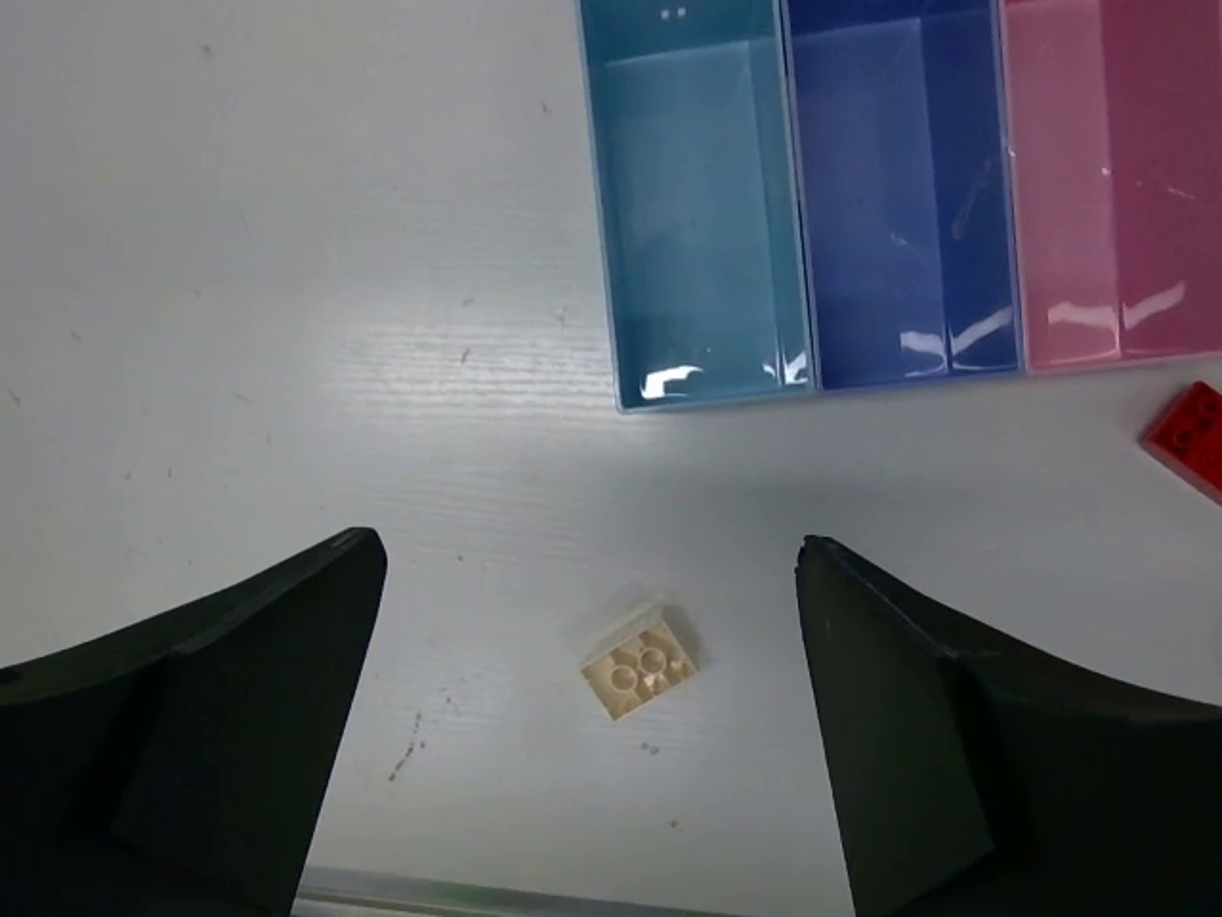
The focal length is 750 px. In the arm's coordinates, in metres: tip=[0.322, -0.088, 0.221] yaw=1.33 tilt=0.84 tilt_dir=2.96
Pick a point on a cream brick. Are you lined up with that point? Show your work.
Cream brick: at (638, 663)
Where the gripper would land if it went straight down: (632, 481)
Gap right in the image ≈ 0.005 m
Gap up in the image ≈ -0.082 m
Image right, in the arm's axes = (cos(yaw), sin(yaw)) = (cos(1.33), sin(1.33)) = (0.238, 0.971)
Image up, in the arm's axes = (-sin(yaw), cos(yaw)) = (-0.971, 0.238)
Move = gap right · image right + gap up · image up = 0.005 · (0.238, 0.971) + (-0.082) · (-0.971, 0.238) = (0.081, -0.015) m
Goal = tip + move = (0.322, -0.088) + (0.081, -0.015) = (0.403, -0.103) m
Length of the move = √(0.081² + (-0.015)²) = 0.082 m
Lined up (within 0.02 m)? 0.082 ≥ 0.02, so no
